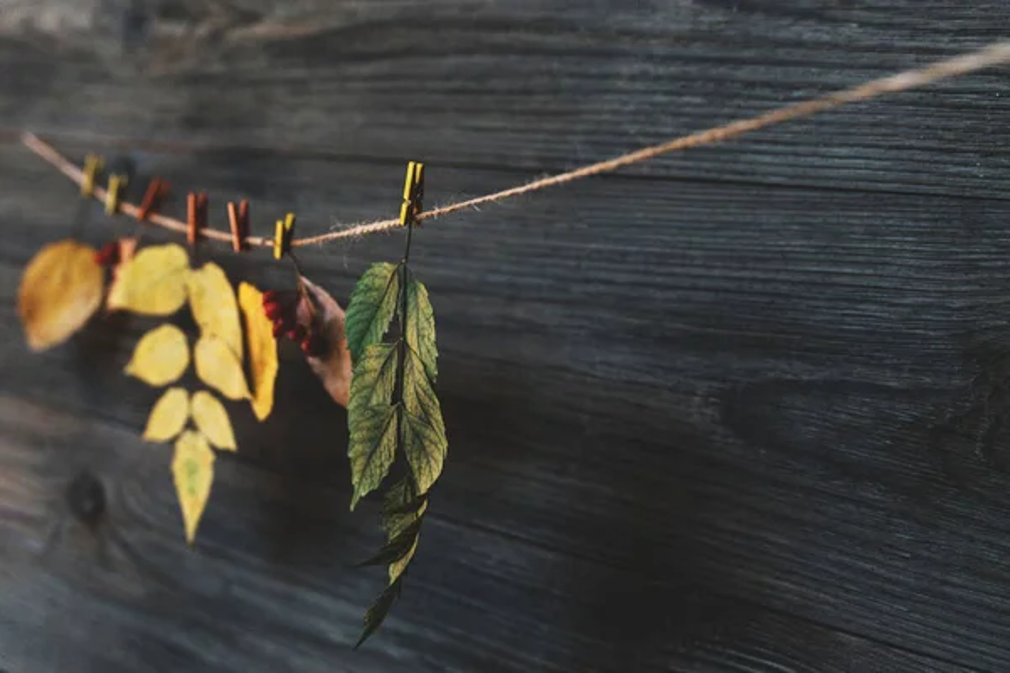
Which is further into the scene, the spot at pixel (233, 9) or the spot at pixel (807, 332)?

the spot at pixel (233, 9)

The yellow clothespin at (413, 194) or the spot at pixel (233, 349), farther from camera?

the spot at pixel (233, 349)

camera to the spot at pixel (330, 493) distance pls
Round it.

79cm

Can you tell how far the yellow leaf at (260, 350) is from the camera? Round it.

75cm

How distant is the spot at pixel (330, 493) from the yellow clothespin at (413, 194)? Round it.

21cm

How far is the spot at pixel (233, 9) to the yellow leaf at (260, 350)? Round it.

20cm

